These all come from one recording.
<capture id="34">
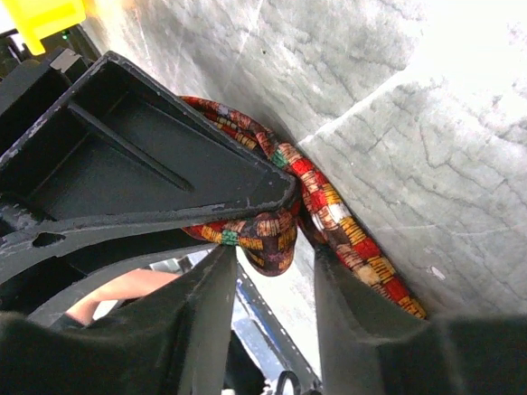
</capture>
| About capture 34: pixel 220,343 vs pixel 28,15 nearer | pixel 220,343 |
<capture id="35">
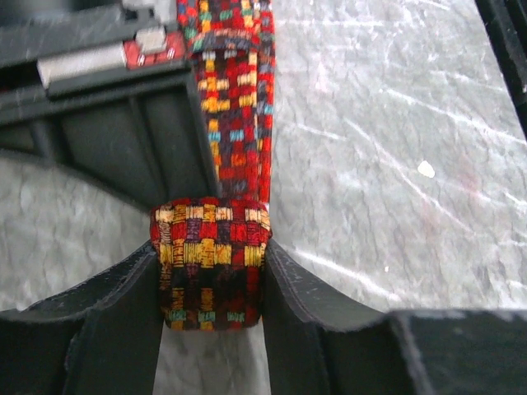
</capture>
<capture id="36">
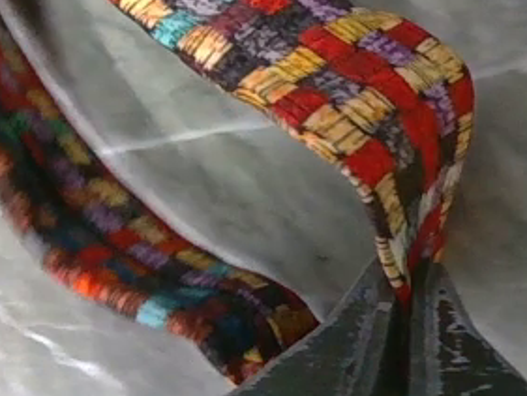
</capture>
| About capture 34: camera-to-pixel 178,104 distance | 138 millimetres |
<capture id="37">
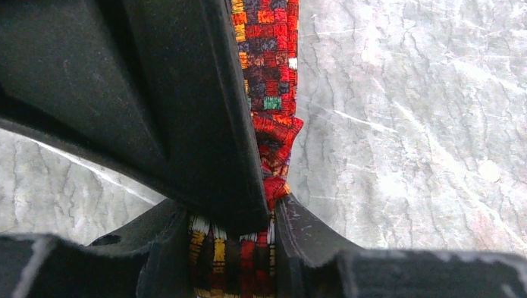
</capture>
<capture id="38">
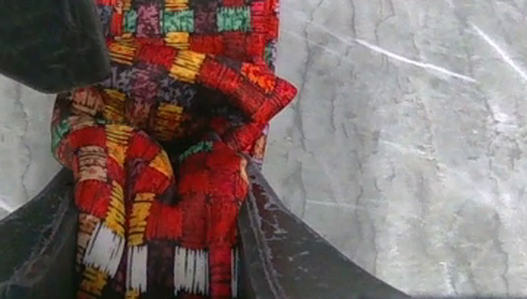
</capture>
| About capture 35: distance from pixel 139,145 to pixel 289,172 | 90 millimetres |
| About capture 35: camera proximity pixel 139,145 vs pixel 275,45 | pixel 139,145 |
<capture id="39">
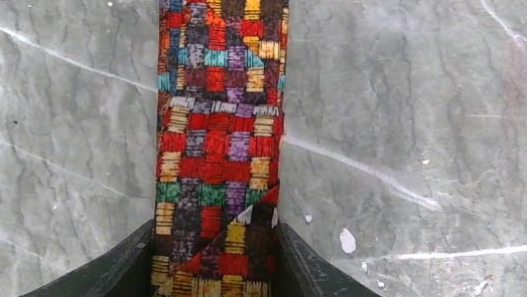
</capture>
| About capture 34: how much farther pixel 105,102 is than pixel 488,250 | 64 millimetres |
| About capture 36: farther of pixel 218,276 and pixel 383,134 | pixel 218,276 |
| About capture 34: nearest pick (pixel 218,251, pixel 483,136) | pixel 483,136 |
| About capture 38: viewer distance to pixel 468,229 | 160 millimetres |
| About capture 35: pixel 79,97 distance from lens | 121 millimetres |
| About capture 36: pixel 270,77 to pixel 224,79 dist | 8 millimetres |
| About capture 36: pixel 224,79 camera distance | 135 millimetres |
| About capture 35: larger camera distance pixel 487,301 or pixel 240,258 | pixel 487,301 |
